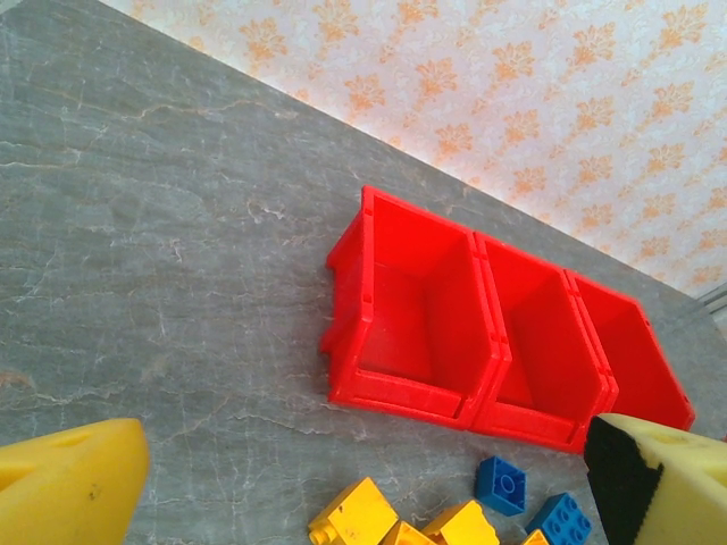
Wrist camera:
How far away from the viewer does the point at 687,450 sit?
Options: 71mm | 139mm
71mm
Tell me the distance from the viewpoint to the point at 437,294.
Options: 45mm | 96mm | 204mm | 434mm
434mm
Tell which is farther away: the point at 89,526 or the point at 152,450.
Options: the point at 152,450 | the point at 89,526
the point at 152,450
